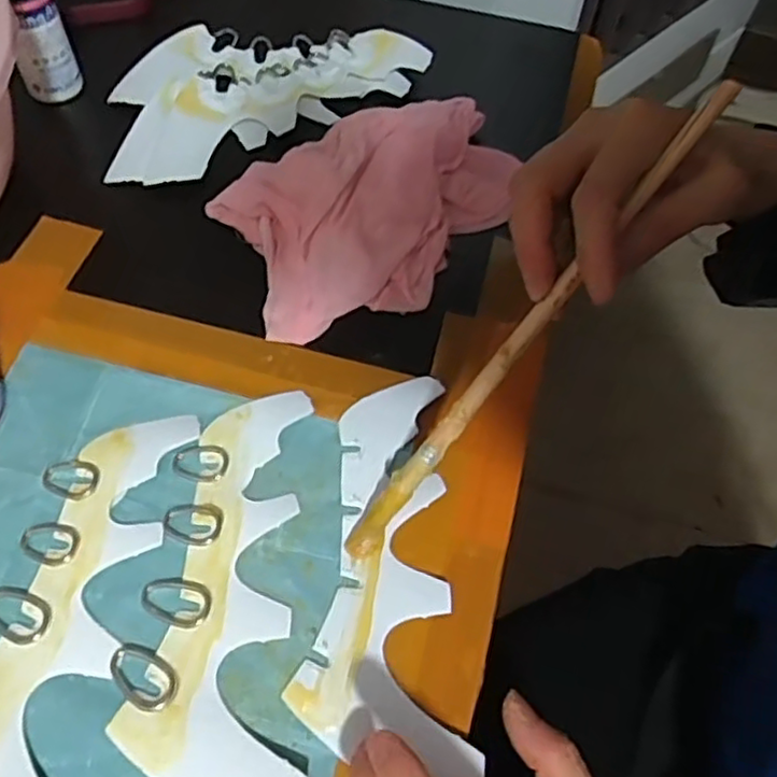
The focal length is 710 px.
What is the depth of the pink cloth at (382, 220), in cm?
44.0
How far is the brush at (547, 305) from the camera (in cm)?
32.5
